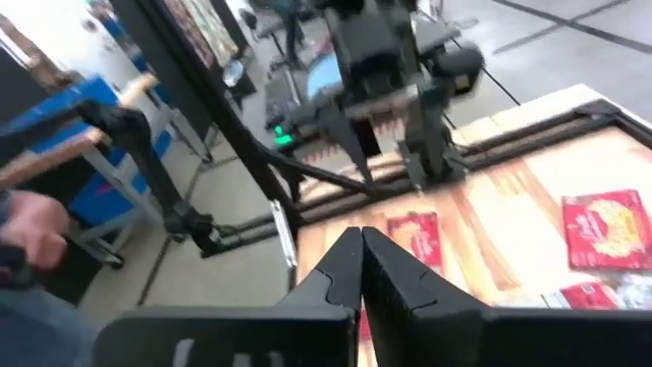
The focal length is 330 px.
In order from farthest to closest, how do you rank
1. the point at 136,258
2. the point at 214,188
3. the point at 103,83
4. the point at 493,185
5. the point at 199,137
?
the point at 199,137
the point at 214,188
the point at 136,258
the point at 103,83
the point at 493,185

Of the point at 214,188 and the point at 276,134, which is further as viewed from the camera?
the point at 214,188

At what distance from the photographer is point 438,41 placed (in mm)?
1004

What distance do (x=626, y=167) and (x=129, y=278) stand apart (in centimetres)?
290.9

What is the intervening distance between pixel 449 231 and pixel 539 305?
19.7 cm

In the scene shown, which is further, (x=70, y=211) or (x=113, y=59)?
(x=113, y=59)

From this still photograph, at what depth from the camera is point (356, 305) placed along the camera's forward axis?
0.062 m

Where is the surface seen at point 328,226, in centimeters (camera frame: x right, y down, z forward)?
(-0.3, 10.1, 78.4)

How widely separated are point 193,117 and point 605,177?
3.779 meters

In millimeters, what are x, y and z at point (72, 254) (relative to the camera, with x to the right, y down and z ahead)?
(-1973, 537, 2500)

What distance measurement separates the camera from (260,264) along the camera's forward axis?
2.069 meters

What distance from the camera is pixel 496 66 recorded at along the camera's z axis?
2.779 m

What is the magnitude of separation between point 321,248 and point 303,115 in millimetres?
457

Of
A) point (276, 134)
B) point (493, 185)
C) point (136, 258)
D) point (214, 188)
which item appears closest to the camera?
point (493, 185)

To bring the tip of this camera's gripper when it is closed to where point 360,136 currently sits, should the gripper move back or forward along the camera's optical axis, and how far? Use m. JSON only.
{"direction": "forward", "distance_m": 0.212}

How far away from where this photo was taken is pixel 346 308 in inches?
2.29

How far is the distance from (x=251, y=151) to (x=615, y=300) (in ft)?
2.124

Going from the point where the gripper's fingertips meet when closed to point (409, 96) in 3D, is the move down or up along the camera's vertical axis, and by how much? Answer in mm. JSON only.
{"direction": "up", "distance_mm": 102}

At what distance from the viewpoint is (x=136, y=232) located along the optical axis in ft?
9.834

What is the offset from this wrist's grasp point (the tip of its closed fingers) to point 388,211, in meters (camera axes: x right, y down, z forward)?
(0.123, 0.043, 0.637)

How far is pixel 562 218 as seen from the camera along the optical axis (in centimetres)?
57.3

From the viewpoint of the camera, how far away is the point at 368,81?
0.306 meters

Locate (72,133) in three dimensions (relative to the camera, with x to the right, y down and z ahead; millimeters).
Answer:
(-1617, -323, 2050)

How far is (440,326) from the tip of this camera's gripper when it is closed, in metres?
0.061

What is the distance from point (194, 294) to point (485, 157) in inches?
77.61

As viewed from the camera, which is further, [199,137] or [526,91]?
[199,137]

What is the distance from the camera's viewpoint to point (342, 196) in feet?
2.695
